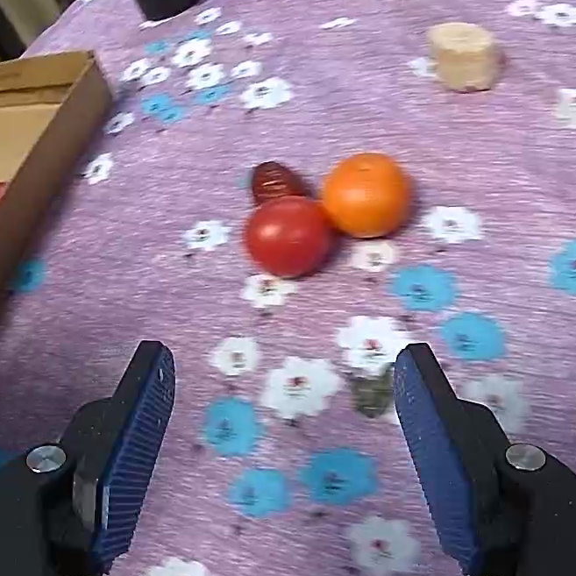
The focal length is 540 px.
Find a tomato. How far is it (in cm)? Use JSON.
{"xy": [288, 234], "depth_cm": 19.2}
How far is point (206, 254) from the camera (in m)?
0.23
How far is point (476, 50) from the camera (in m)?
0.23
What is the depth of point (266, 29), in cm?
33.7
